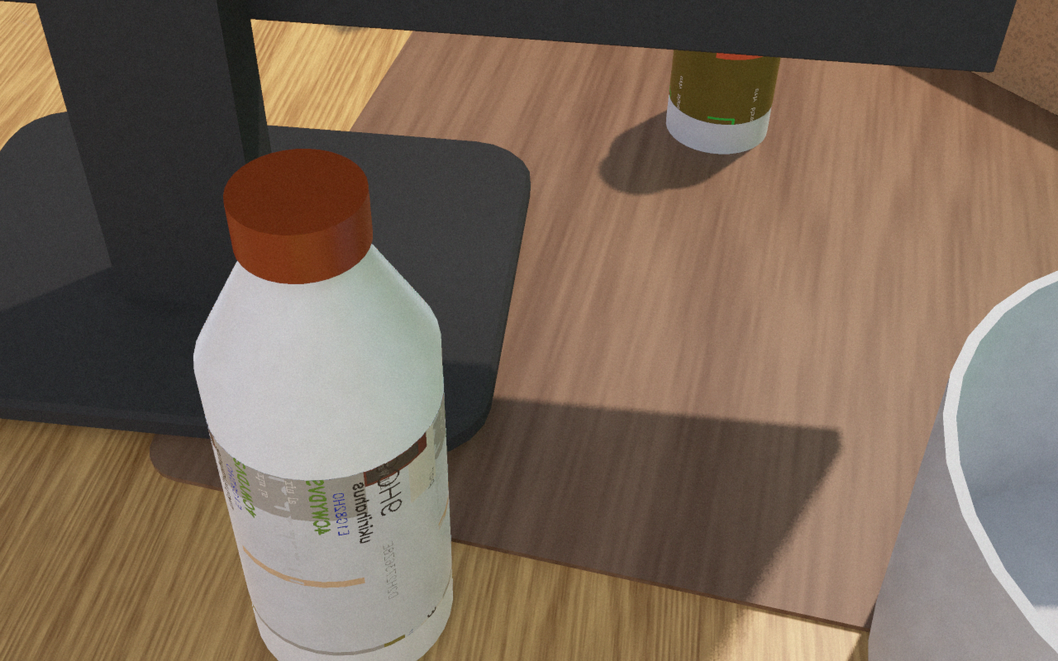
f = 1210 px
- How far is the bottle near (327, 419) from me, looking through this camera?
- 0.26 m
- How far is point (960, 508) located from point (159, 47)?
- 0.26 m
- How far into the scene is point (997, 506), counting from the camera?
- 0.38 m
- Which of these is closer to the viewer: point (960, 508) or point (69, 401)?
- point (960, 508)
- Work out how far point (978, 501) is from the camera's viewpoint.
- 0.38 m
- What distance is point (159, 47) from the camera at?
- 0.36 m
